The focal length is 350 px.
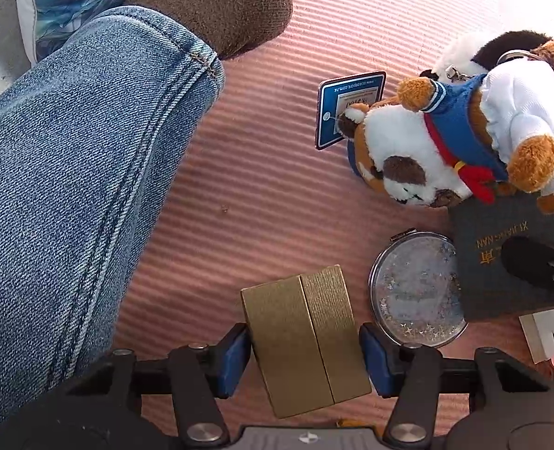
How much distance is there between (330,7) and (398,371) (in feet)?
0.766

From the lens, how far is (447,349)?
0.180 metres

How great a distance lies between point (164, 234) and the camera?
0.187m

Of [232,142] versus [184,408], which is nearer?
[184,408]

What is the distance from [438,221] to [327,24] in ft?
0.497

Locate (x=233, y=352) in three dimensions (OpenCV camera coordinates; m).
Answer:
(-0.015, 0.042, 0.108)

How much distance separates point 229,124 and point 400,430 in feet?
0.587

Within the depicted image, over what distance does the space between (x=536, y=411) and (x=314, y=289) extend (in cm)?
9.1

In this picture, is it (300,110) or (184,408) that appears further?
(300,110)

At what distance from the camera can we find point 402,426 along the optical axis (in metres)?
0.058

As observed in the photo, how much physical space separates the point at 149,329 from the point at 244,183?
0.324 feet

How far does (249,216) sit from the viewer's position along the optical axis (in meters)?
0.189

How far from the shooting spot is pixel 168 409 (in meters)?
0.176

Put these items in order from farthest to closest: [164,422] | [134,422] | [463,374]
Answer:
1. [164,422]
2. [463,374]
3. [134,422]

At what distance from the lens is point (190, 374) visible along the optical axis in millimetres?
82

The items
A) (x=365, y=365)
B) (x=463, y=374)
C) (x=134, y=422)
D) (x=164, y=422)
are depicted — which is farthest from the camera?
(x=164, y=422)

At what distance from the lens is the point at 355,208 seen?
19.2 cm

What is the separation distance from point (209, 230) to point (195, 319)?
5.0cm

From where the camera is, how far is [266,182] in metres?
0.192

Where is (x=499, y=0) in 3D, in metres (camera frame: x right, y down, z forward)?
(0.200, -0.218, 0.221)

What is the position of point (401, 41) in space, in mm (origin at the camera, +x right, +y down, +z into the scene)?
(84, -131, 208)

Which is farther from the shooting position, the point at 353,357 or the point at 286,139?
the point at 286,139

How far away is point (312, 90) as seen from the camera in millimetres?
201
